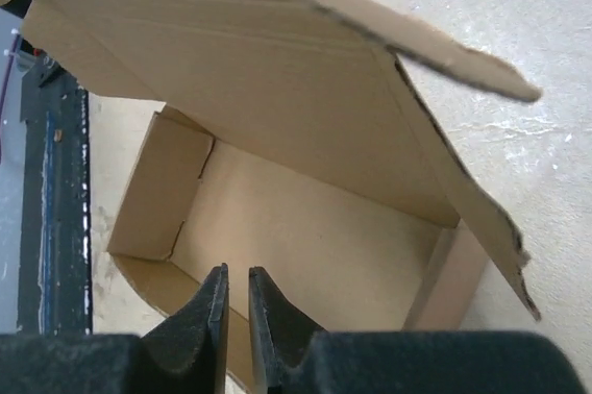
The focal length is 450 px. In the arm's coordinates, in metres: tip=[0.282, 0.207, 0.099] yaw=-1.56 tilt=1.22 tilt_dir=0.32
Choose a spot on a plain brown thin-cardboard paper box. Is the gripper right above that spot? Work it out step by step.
Plain brown thin-cardboard paper box: at (302, 180)
Spot straight below the gripper: (361, 284)
Offset right in the image ≈ -0.029 m
Offset up in the image ≈ 0.058 m
Image right, in the arm's axes = (cos(yaw), sin(yaw)) = (cos(-1.56), sin(-1.56)) = (0.011, -1.000)
Image up, in the arm's axes = (-sin(yaw), cos(yaw)) = (1.000, 0.011)
Move = offset right × image right + offset up × image up = -0.029 × (0.011, -1.000) + 0.058 × (1.000, 0.011) = (0.058, 0.030) m
New position = tip + move = (0.282, 0.207) + (0.058, 0.030) = (0.340, 0.237) m
Length of the move = √(0.058² + 0.030²) = 0.065 m
Lined up (within 0.02 m)? 0.065 ≥ 0.02, so no
